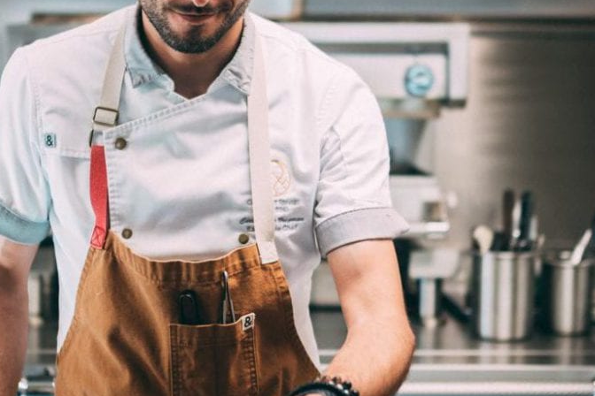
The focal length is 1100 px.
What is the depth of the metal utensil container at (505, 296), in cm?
308.4
